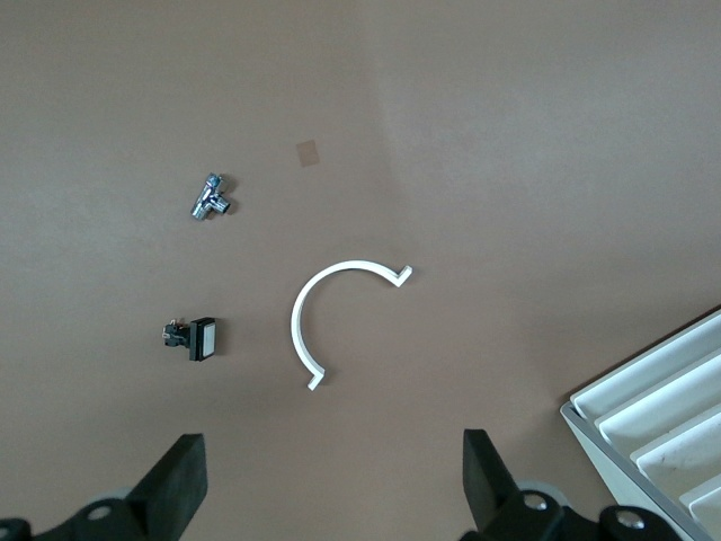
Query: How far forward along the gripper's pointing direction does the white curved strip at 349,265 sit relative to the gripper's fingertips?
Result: 38.4 cm
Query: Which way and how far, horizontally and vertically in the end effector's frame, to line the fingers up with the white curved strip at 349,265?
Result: left: 0.8 cm, up: 4.1 cm
